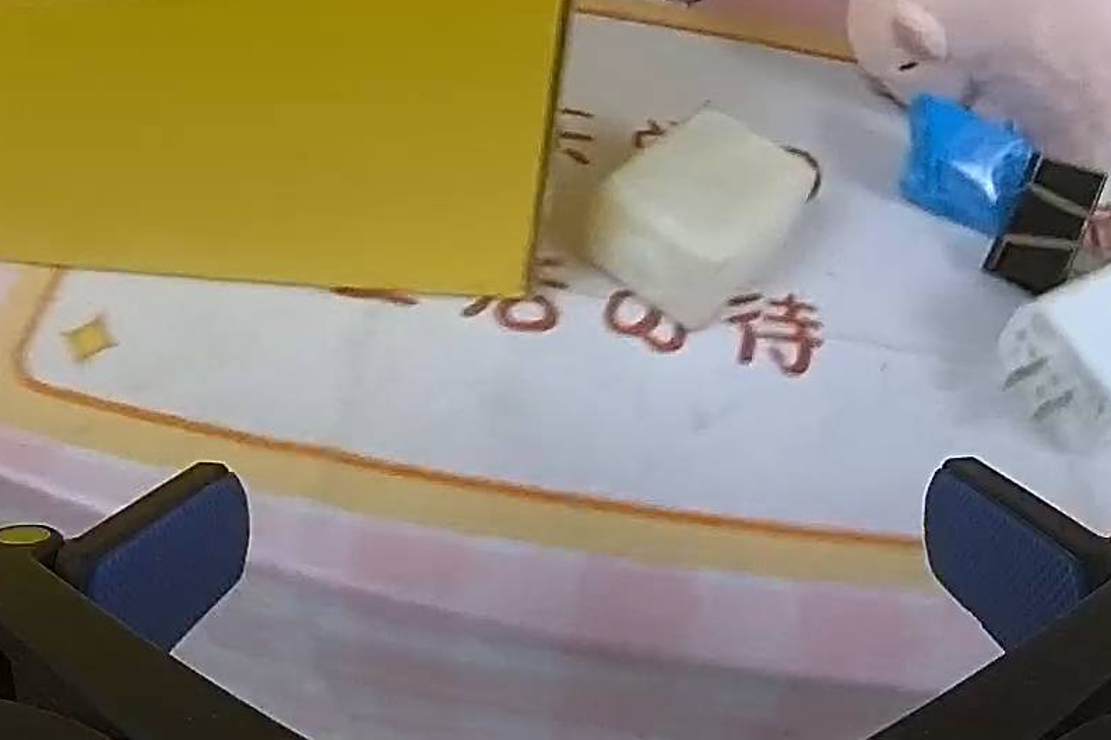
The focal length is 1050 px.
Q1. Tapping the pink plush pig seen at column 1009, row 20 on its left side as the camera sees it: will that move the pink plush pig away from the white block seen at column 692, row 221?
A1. yes

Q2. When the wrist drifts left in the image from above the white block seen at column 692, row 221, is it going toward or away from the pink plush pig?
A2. away from

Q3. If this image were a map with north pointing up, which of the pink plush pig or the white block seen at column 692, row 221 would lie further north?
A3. the pink plush pig

